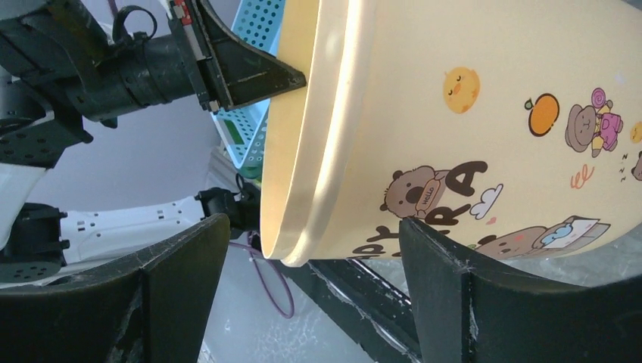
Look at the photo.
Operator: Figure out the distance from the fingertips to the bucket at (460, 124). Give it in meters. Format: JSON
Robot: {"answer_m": 0.078}
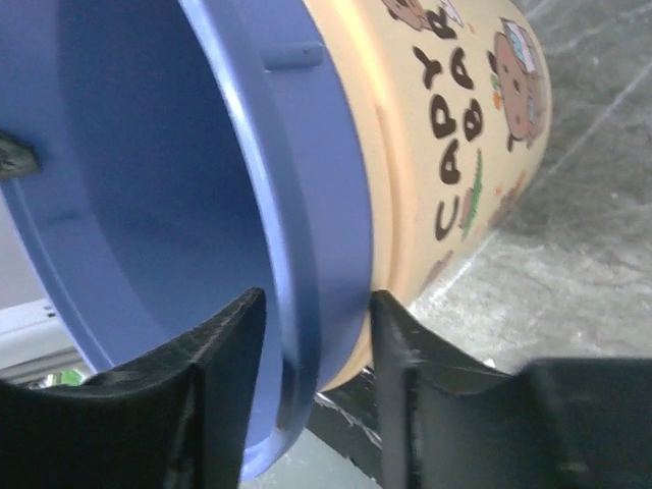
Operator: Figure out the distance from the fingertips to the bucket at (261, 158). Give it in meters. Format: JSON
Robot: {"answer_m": 0.060}
